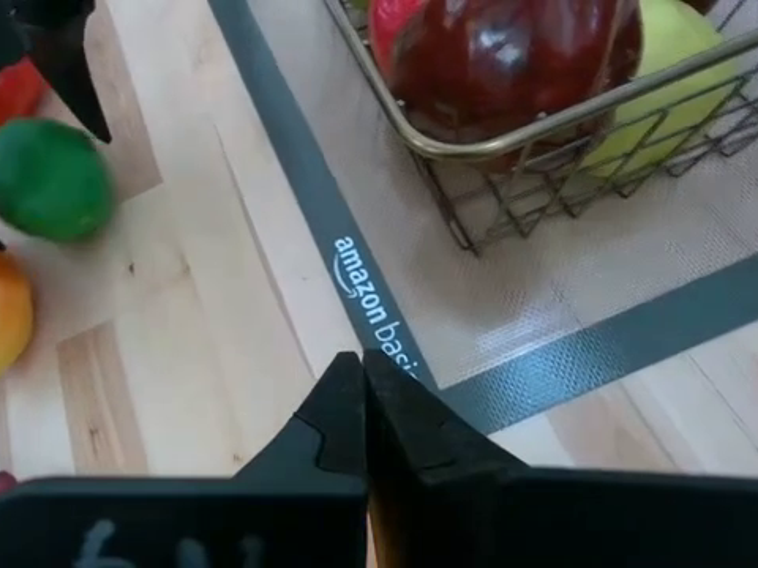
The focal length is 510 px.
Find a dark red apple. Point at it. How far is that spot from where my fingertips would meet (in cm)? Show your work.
Where the fingertips would meet: pixel (358, 379), depth: about 10.9 cm
Dark red apple: pixel (499, 60), depth: about 15.9 cm
Forward = object depth - fingertip depth = 15.9 - 10.9 = 5.0 cm
Right of the fingertips: about 4.9 cm
Down from the fingertips: about -9.1 cm
Distance = sqrt(forward^2 + right^2 + down^2) = sqrt(5.0^2 + 4.9^2 + (-9.1)^2) = 11.5 cm
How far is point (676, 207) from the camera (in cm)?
24.0
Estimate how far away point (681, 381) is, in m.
0.212
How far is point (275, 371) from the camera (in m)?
0.255
